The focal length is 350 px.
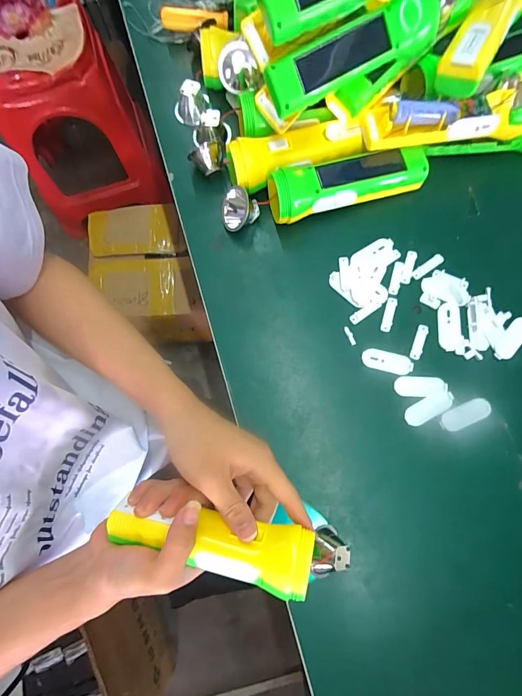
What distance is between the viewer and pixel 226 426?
285 millimetres

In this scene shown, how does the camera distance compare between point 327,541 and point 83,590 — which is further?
point 327,541

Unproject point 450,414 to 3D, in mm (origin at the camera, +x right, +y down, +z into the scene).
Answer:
(184, 68, 341)

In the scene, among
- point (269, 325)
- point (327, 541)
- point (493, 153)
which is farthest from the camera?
point (493, 153)

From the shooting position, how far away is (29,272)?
0.329 meters

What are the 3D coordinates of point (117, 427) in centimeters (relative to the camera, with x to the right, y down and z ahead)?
(-15.4, 8.8, 36.6)

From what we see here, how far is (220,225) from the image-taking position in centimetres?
42.1

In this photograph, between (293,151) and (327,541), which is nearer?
(327,541)

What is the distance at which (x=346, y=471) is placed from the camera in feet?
1.099

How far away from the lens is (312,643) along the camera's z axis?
29.3 centimetres

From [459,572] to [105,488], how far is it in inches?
14.32

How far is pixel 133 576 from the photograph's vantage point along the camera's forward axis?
234 millimetres

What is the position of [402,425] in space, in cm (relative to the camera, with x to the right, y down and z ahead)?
(13.9, 8.0, 34.3)

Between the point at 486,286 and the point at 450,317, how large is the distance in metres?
0.050

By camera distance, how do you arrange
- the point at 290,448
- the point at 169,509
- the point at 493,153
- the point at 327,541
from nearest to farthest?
the point at 169,509 → the point at 327,541 → the point at 290,448 → the point at 493,153

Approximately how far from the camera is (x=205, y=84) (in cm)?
45.7

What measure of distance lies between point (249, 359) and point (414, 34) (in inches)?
13.36

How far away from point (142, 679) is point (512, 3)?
123.9 centimetres

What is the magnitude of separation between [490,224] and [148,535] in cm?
46.0

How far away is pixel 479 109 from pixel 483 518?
402 millimetres

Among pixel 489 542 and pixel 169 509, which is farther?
pixel 489 542

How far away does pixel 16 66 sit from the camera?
3.013 ft

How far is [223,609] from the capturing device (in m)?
0.963
